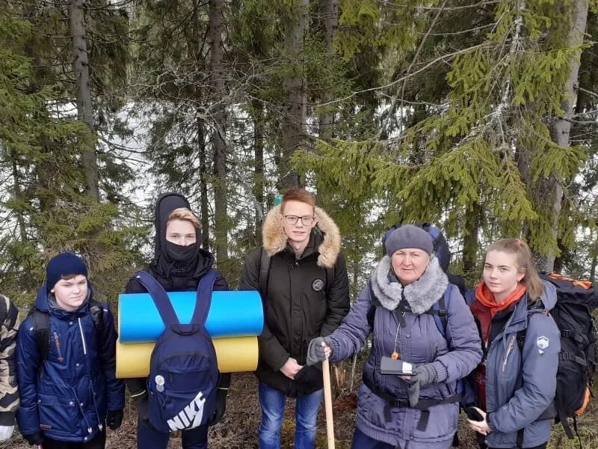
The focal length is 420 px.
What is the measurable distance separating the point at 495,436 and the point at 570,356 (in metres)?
0.75

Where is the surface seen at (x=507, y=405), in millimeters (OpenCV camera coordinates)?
(1365, 1192, 2863)

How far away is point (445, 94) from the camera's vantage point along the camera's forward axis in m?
8.30

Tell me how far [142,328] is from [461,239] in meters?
5.78

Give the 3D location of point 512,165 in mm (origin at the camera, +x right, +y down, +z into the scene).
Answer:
(1977, -544, 4095)

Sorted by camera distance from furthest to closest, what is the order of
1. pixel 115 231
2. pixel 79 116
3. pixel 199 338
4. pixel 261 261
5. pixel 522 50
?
pixel 79 116, pixel 115 231, pixel 522 50, pixel 261 261, pixel 199 338

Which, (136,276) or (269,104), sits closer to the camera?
(136,276)

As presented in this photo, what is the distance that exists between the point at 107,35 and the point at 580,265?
13142 millimetres

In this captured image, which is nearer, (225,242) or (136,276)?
(136,276)

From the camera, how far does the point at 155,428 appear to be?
276 centimetres

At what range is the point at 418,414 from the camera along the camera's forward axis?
2.98 m

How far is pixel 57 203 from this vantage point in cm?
557

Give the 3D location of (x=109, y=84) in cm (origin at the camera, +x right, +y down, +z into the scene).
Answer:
(-439, -322, 959)

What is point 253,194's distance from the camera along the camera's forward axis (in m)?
8.12

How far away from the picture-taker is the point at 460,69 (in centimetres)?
474

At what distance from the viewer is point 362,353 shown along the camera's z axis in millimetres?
8948

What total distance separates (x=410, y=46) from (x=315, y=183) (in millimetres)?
2237

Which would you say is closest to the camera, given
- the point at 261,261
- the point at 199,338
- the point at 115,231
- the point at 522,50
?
the point at 199,338

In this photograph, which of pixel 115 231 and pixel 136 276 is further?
pixel 115 231

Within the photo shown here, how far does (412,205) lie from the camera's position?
4439mm

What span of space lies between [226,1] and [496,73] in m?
7.16

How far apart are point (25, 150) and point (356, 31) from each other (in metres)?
5.30

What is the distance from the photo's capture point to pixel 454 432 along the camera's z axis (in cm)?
311
